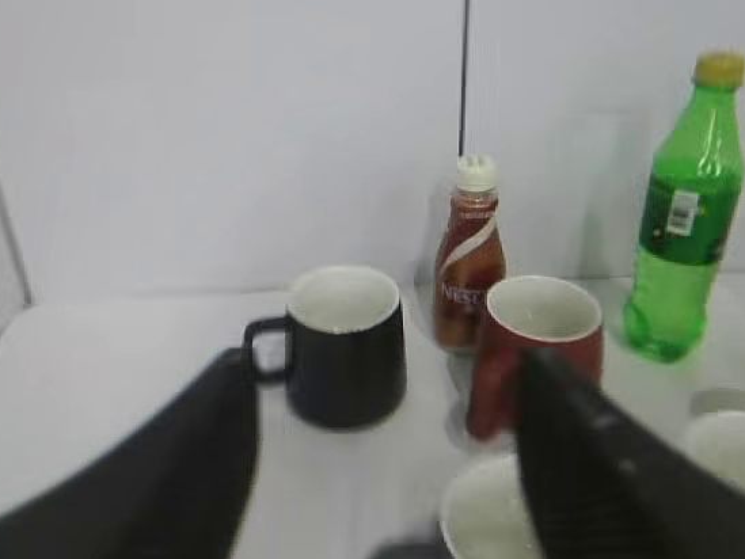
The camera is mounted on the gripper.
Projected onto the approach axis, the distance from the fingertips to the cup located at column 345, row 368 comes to 27.6cm.
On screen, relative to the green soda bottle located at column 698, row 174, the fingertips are lower.
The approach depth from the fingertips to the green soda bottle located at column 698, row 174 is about 34.4cm.
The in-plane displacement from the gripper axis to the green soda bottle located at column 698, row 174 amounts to 22.2cm right and 6.7cm down.
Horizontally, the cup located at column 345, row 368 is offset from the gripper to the left.
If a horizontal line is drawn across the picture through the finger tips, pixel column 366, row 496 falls below it.
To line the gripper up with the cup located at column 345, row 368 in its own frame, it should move 2.1cm left and 18.1cm down.
